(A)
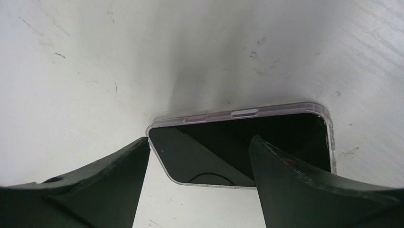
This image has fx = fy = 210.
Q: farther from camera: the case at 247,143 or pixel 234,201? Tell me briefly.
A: Pixel 234,201 is further away.
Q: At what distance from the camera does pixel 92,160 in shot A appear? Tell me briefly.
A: I'd say 29.7 cm.
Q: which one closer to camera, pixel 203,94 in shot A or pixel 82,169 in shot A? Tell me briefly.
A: Pixel 82,169 in shot A is closest.
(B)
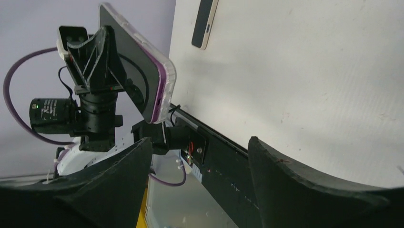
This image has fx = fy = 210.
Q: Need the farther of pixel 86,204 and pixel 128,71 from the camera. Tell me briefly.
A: It would be pixel 128,71.
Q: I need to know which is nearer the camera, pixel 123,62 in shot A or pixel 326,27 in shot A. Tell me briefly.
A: That would be pixel 326,27 in shot A.
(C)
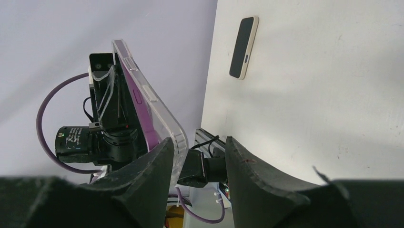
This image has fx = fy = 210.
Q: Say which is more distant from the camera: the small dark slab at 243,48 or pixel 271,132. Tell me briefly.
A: The small dark slab at 243,48 is more distant.
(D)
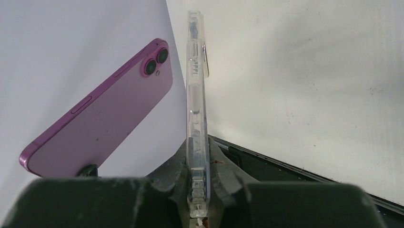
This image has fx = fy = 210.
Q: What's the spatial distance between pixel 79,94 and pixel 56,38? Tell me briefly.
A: Around 20.3 cm.
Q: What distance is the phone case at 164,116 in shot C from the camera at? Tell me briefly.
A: Maybe 14.7 cm.
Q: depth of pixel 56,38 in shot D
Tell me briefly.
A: Depth: 70.2 cm.
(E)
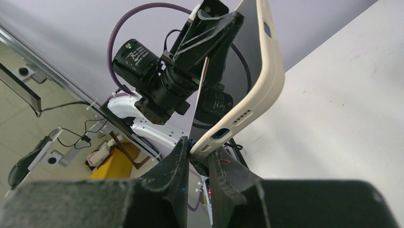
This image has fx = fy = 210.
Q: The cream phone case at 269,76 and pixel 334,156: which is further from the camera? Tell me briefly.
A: Pixel 334,156 is further.
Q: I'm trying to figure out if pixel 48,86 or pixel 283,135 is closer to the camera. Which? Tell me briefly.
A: That would be pixel 283,135.
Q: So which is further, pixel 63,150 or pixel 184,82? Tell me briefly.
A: Pixel 63,150.
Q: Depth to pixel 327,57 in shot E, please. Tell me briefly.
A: It's 64.7 cm away.
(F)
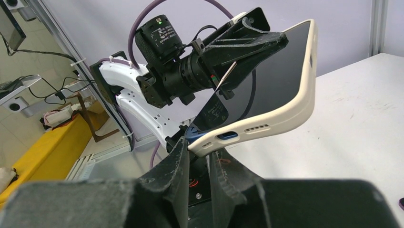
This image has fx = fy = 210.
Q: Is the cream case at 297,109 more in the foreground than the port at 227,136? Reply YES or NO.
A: YES.
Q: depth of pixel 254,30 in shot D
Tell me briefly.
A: The camera is 32.1 cm from pixel 254,30 in shot D.
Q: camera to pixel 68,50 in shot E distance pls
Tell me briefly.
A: The depth is 65.9 cm.
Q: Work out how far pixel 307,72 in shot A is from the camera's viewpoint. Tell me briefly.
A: Pixel 307,72 in shot A sits about 12.5 cm away.
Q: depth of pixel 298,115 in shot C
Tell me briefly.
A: I'd say 33.2 cm.
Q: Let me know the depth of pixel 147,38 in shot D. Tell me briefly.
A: About 79.3 cm.
